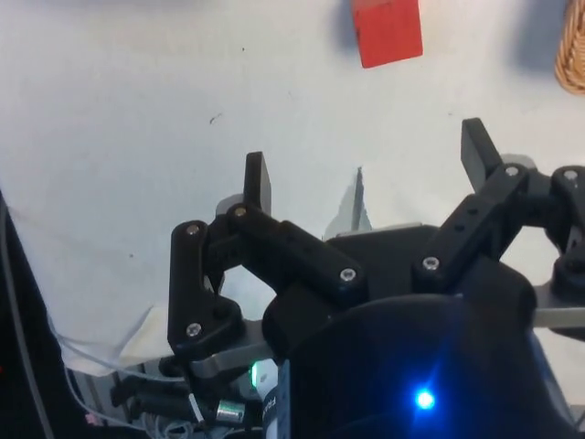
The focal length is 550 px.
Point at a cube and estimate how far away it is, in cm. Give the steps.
Position in the image: (387, 33)
Opposite edges: (356, 34), (420, 27)
Span in the image = √((420 − 356)² + (34 − 27)²) = 64 px
True span ≈ 4.9 cm
Depth = focal length × true span / span in the image = 550 × 4.9 / 64 = 42.1 cm
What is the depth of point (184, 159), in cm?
56.7
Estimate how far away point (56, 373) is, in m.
0.838
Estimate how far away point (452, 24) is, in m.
0.476
